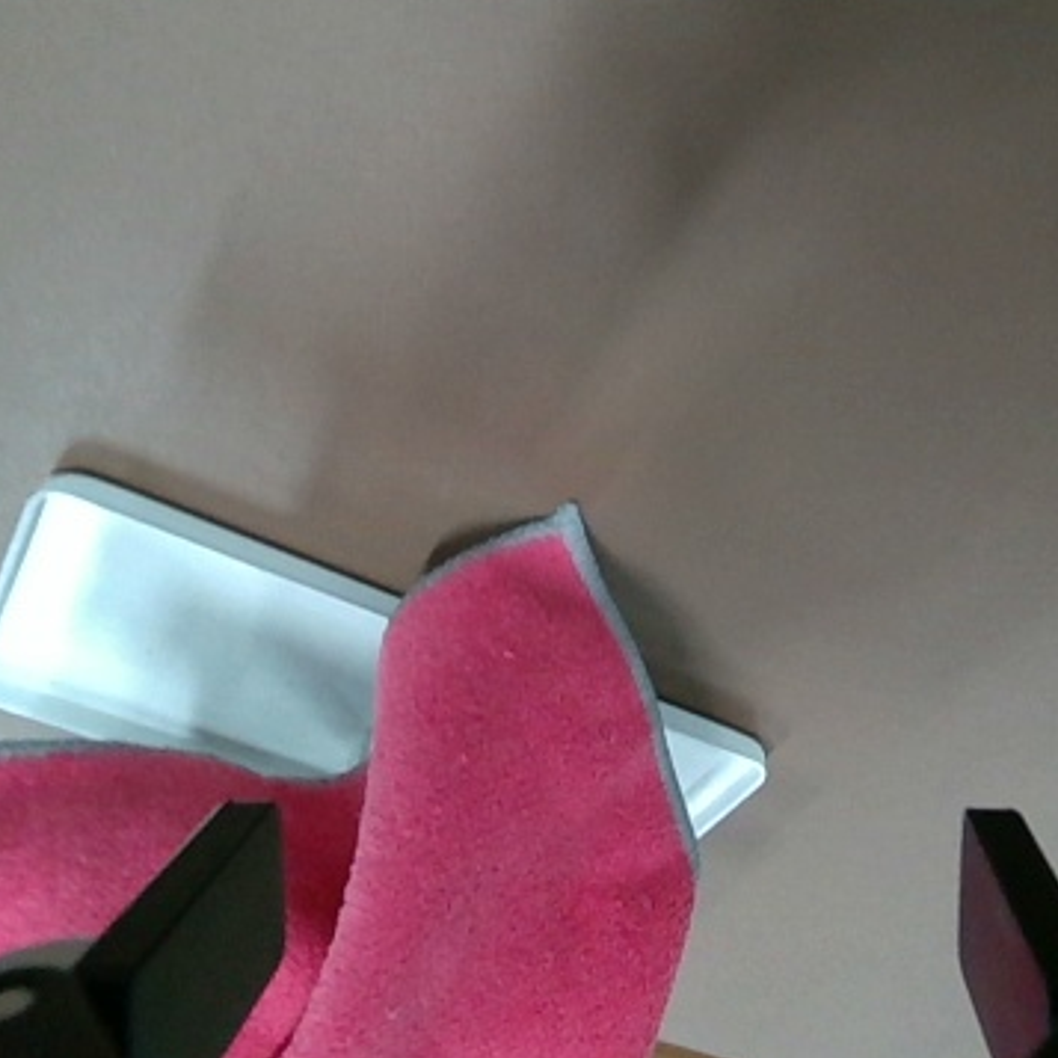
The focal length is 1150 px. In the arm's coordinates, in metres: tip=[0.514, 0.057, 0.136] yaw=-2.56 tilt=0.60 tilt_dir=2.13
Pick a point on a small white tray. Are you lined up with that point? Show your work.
Small white tray: pixel (140, 620)
Going straight down, the gripper lands at: (660, 271)
Error right in the image ≈ -0.164 m
Error up in the image ≈ -0.118 m
Image right, in the arm's axes = (cos(yaw), sin(yaw)) = (cos(-2.56), sin(-2.56)) = (-0.836, -0.549)
Image up, in the arm's axes = (-sin(yaw), cos(yaw)) = (0.549, -0.836)
Move = error right · image right + error up · image up = -0.164 · (-0.836, -0.549) + (-0.118) · (0.549, -0.836) = (0.072, 0.189) m
New position = tip + move = (0.514, 0.057) + (0.072, 0.189) = (0.586, 0.246) m
Distance to move = √(0.072² + 0.189²) = 0.202 m
Lined up (within 0.02 m)? 0.202 ≥ 0.02, so no
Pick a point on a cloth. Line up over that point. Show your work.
Cloth: pixel (490, 884)
Going straight down, the gripper lands at: (660, 271)
Error right in the image ≈ -0.047 m
Error up in the image ≈ -0.127 m
Image right, in the arm's axes = (cos(yaw), sin(yaw)) = (cos(-2.56), sin(-2.56)) = (-0.836, -0.549)
Image up, in the arm's axes = (-sin(yaw), cos(yaw)) = (0.549, -0.836)
Move = error right · image right + error up · image up = -0.047 · (-0.836, -0.549) + (-0.127) · (0.549, -0.836) = (-0.030, 0.132) m
New position = tip + move = (0.514, 0.057) + (-0.030, 0.132) = (0.484, 0.189) m
Distance to move = √((-0.030)² + 0.132²) = 0.135 m
Lined up to begin with (within 0.02 m)? 0.135 ≥ 0.02, so no
